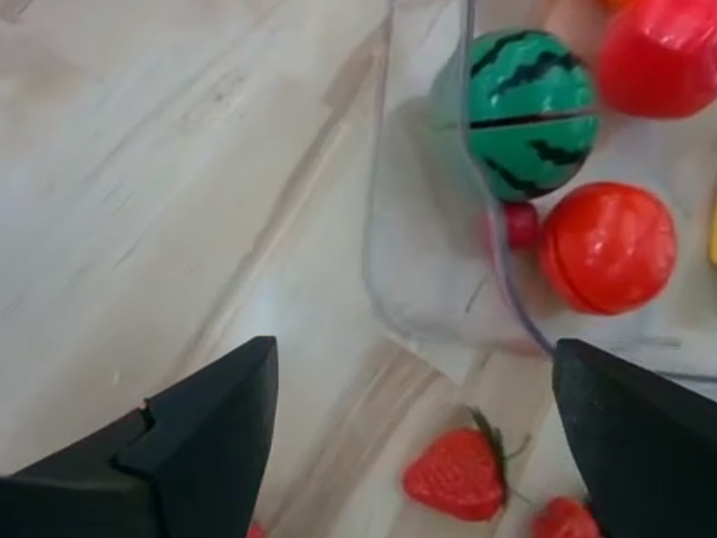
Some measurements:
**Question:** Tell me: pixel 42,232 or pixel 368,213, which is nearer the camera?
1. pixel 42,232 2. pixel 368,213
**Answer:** 1

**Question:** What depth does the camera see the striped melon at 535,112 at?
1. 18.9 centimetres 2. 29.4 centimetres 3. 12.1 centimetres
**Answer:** 1

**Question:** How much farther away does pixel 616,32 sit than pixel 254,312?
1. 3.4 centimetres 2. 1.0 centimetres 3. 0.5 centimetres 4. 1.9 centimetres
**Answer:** 1

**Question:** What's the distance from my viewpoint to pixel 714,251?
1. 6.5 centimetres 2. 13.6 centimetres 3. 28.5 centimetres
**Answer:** 3

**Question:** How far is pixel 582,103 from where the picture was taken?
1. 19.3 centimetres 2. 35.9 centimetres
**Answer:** 1

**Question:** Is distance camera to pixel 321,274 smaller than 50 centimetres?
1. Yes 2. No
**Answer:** 1

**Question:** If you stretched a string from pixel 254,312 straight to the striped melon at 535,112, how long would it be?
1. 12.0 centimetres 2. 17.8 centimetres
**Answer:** 1

